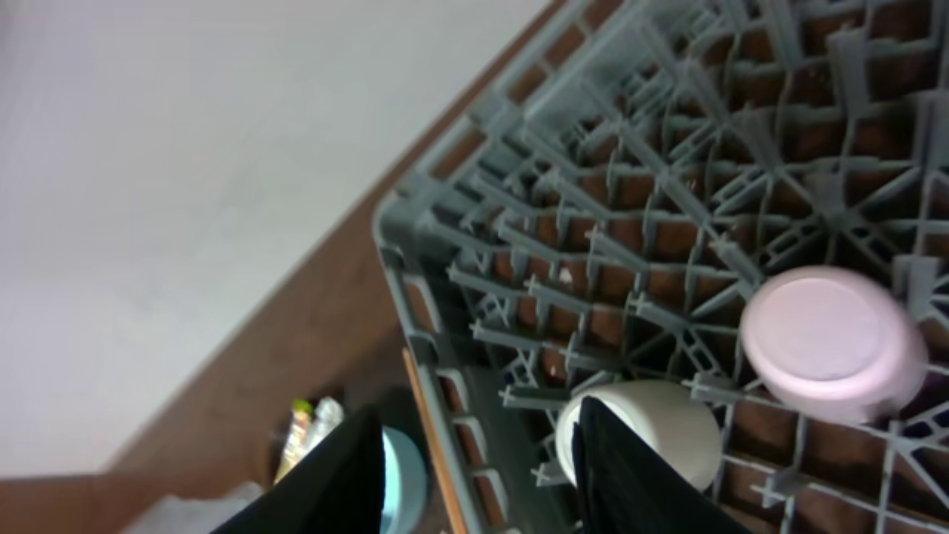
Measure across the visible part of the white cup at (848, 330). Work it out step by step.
Physical size ≈ 6.0 cm
Opposite edges: (781, 399), (887, 292)
Size in the image = sqrt((887 - 781)^2 + (399 - 292)^2) = 151 px
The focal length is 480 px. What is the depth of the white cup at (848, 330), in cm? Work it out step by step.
Distance from the camera = focal length * physical size / size in the image = 480 * 6.0 / 151 = 19.1 cm
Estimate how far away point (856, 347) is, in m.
0.191
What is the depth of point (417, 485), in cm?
44.9
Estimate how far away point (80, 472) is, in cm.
100.9
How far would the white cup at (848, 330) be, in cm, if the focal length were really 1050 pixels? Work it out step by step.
Distance from the camera = focal length * physical size / size in the image = 1050 * 6.0 / 151 = 41.7 cm
